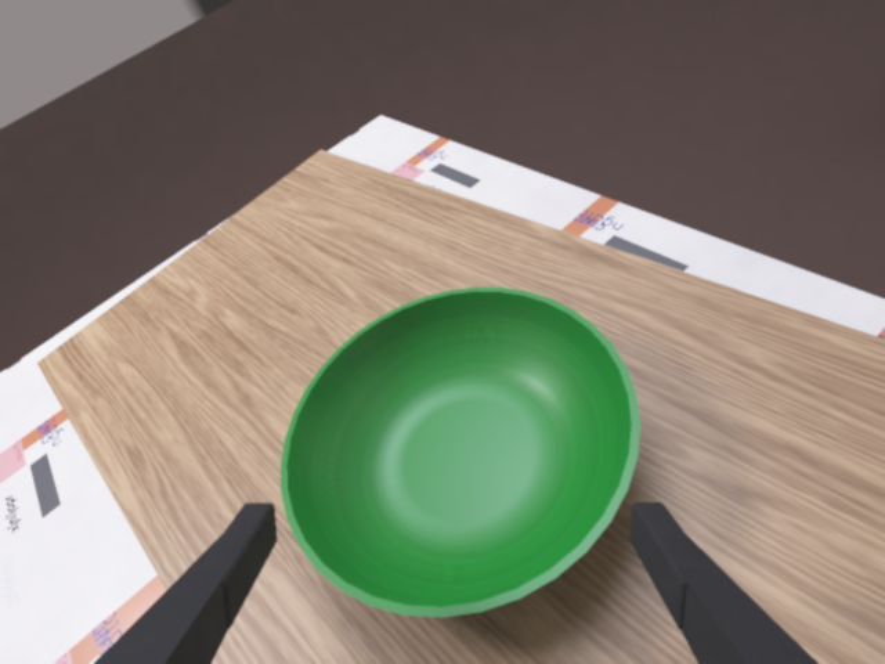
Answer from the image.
Q1. With respect to the TCP, which is closer, the spot at pixel column 98, row 639 or the bowl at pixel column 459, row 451?
A1. bowl

Q2. Are the gripper and the spot at pixel column 328, row 367 aligned to within 5 cm? Return a boolean.
A2. false

Q3. From the wrist camera, does the spot at pixel column 300, row 441 show up left or right of the gripper?
A3. left

Q4. Does the TCP fall short of the spot at pixel column 300, row 441 after 4.2 cm along its heading? Return a boolean.
A4. true

Q5. Distance the end effector must still advance to draw even with the spot at pixel column 328, row 367, in centimetres? Number only.
A5. 10.6

